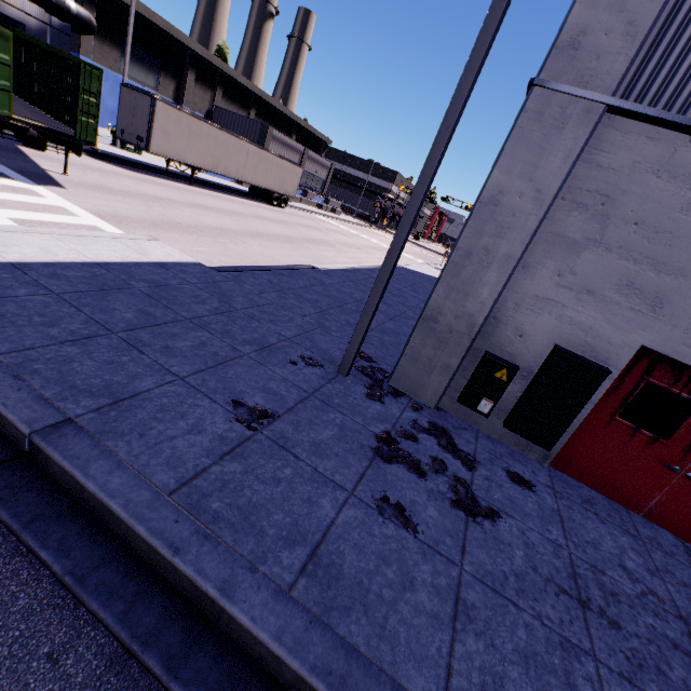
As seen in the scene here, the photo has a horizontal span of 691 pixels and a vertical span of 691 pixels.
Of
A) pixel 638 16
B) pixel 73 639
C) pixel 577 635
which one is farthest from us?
pixel 638 16

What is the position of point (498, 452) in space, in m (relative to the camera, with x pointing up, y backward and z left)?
(-1.75, -5.63, -2.49)

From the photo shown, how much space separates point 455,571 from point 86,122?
14165 mm

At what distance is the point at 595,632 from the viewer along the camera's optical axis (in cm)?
326

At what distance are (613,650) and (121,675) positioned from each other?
13.2 ft

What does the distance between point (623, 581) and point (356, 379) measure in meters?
4.26

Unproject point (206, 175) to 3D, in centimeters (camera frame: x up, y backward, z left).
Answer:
(1517, -3083, 1238)

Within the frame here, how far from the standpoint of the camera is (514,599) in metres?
3.25

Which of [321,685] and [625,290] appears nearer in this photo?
[321,685]

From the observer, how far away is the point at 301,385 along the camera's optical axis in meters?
5.23

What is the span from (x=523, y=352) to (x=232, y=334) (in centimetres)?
480

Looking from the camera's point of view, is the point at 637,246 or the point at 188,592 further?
the point at 637,246

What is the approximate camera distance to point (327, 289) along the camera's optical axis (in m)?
10.9

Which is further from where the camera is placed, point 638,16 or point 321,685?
point 638,16

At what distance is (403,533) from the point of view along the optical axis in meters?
3.46

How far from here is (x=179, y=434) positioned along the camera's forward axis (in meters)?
3.53

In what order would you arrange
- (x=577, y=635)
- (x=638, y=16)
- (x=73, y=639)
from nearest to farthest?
(x=73, y=639) → (x=577, y=635) → (x=638, y=16)

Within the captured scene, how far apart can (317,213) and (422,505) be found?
139 ft

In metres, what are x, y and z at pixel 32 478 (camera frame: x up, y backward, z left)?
(-1.09, -2.81, 2.55)

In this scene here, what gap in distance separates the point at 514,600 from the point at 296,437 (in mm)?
2681

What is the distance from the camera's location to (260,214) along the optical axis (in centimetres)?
2305

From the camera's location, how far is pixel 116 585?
7.85 feet

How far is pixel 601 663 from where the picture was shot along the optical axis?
9.85 feet
